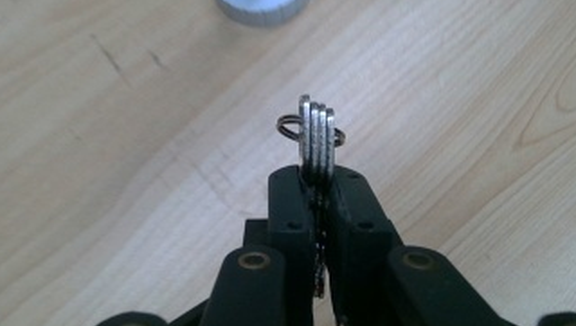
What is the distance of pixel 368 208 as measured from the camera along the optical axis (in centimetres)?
8.6

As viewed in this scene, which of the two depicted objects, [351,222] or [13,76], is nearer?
[351,222]

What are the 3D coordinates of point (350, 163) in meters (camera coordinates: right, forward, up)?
(0.033, 0.209, 0.000)

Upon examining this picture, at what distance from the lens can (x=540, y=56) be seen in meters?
0.214

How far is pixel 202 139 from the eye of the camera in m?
0.214

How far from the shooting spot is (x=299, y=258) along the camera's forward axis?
0.078 meters

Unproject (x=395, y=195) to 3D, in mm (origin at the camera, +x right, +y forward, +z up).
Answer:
(56, 205, -17)

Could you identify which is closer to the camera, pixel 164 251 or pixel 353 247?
pixel 353 247

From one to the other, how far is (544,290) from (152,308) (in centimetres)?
19.9

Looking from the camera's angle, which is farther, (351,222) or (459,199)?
(459,199)

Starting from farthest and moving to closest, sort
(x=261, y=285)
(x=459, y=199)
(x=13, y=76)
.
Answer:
(x=13, y=76), (x=459, y=199), (x=261, y=285)

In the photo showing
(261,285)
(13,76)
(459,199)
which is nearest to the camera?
(261,285)

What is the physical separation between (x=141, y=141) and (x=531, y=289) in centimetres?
21.7

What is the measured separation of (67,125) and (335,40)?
0.521ft

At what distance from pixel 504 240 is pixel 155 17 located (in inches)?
8.89

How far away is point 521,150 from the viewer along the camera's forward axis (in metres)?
0.207

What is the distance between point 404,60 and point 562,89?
0.083 metres

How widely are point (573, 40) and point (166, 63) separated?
0.222 m

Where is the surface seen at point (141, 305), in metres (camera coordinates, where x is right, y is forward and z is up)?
(-0.078, 0.201, -0.075)

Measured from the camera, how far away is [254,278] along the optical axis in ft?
0.221

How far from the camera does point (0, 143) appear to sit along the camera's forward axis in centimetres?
21.8

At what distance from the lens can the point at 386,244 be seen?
0.078 m

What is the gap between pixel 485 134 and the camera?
0.685 ft
